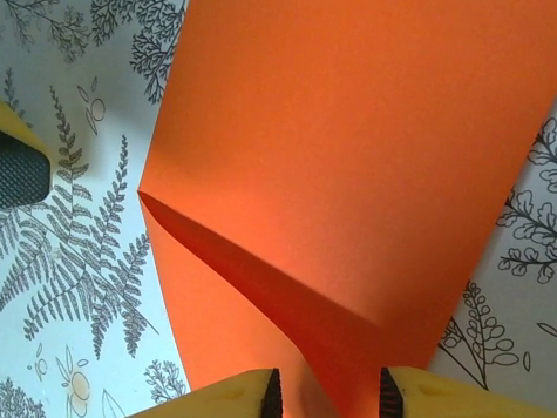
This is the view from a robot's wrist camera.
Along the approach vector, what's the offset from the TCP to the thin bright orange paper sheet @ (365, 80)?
Roughly 37 millimeters.
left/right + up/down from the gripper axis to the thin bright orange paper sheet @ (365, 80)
Right 8 millimeters; up 55 millimeters.
